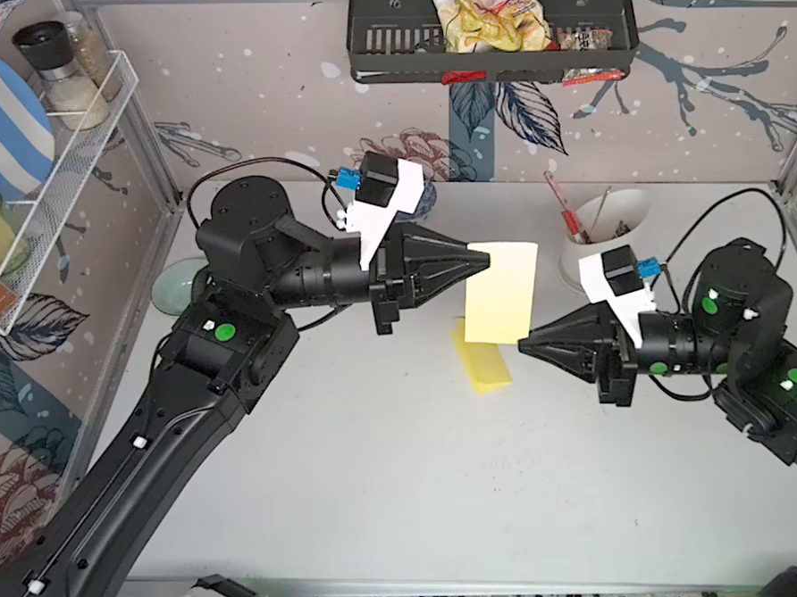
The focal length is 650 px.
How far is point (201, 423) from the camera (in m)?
0.463
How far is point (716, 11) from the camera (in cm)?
103.3
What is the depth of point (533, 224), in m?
1.156
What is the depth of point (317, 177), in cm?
45.4
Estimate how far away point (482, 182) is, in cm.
128.3
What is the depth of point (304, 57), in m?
1.082
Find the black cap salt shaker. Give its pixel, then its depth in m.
(79, 107), 0.847 m
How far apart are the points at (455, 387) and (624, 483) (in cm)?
27.0
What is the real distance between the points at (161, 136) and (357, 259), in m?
0.819
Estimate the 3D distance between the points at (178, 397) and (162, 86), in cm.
78.4
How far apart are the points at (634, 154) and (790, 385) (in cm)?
77.5
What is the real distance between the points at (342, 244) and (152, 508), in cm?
23.5
